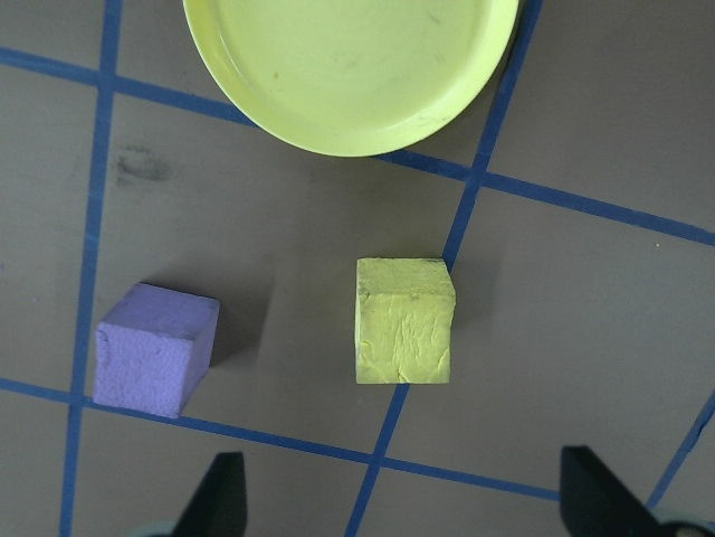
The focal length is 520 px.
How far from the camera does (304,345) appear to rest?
1.239 ft

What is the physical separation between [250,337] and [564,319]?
0.227 metres

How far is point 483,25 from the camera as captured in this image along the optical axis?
0.297m

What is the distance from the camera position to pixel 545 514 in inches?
17.33

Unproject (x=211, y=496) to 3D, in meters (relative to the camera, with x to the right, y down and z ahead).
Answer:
(-0.035, 0.053, 0.120)

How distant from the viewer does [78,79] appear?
0.311 m

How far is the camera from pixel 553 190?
0.339 metres

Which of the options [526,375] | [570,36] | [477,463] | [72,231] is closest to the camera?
[570,36]

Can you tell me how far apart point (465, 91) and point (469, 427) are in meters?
0.253

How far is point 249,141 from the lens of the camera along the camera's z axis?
0.326m

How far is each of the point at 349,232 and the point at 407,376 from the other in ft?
0.335

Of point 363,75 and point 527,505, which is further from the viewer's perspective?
point 527,505

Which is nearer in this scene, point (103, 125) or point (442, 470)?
point (103, 125)

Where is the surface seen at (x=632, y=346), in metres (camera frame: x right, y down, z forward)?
(0.200, 0.058, 0.381)

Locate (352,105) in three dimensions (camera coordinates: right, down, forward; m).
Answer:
(-0.006, -0.098, 0.313)

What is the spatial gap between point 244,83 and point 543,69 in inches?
7.08

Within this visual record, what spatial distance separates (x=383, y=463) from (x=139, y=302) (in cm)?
22.7

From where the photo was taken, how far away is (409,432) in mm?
407

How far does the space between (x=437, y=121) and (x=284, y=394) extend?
22.7 centimetres

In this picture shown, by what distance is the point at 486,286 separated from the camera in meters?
0.363

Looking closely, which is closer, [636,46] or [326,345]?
[636,46]

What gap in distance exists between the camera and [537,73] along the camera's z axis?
0.313 metres

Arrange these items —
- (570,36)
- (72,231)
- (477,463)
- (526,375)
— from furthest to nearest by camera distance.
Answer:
(477,463) → (526,375) → (72,231) → (570,36)
